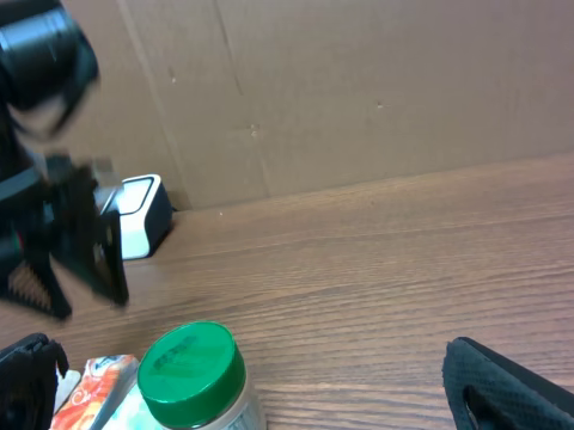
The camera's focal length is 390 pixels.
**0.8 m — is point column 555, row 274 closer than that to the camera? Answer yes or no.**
Yes

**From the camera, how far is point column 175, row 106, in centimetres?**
61.5 cm

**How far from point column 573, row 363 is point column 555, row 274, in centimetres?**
10.3 cm

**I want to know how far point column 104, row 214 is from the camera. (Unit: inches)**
10.9 in

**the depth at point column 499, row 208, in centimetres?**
47.7 cm

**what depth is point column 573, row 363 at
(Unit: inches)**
11.1 in

